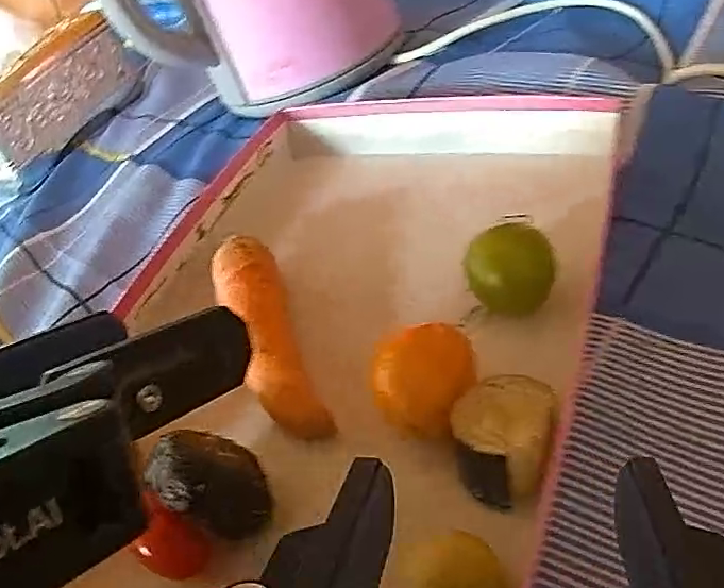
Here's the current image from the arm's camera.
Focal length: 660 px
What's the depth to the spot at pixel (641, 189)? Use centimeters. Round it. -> 27
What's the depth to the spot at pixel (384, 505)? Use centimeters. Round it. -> 11
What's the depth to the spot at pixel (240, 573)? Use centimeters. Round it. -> 19
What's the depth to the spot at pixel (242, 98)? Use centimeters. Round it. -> 42
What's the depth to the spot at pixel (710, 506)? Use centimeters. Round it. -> 16
